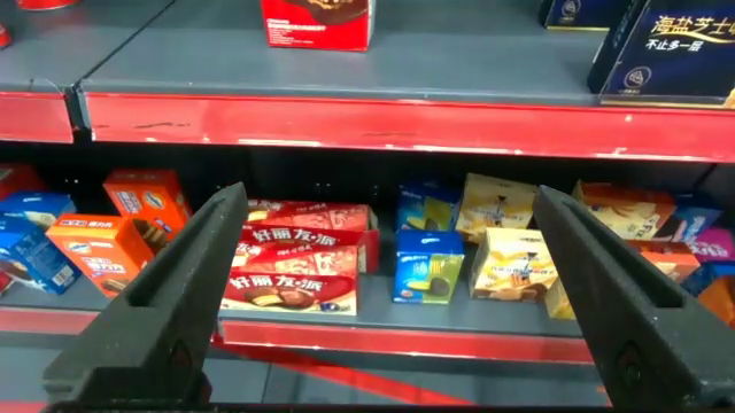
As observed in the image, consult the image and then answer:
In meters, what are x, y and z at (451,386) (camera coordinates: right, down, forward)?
(0.246, 0.497, 1.057)

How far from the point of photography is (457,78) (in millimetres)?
328

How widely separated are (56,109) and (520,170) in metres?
0.69

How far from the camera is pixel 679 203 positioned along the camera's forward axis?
628 mm

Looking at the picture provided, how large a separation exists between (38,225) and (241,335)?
0.38 m

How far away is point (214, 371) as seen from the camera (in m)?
0.95

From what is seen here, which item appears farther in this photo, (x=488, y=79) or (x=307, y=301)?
(x=307, y=301)

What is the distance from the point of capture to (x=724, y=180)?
664 mm

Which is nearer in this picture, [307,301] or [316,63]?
[316,63]

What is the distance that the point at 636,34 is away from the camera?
25.9cm

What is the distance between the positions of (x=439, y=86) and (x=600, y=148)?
0.14 meters

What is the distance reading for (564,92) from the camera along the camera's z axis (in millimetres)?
313

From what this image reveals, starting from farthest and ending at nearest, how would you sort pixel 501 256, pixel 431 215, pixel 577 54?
pixel 431 215 → pixel 501 256 → pixel 577 54

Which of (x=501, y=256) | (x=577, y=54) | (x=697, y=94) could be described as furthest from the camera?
(x=501, y=256)

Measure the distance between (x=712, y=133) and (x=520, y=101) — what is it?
155 mm

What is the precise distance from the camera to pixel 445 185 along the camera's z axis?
2.338ft

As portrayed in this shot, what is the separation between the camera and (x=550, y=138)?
0.31 metres

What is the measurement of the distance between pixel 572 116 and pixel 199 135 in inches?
12.34

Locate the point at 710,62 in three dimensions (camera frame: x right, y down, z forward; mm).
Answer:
(249, -106, 267)

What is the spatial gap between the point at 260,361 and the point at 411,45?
86.0cm

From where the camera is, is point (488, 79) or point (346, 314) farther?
point (346, 314)

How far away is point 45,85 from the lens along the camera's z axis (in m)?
0.32

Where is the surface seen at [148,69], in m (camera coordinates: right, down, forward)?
(-0.195, -0.127, 0.339)
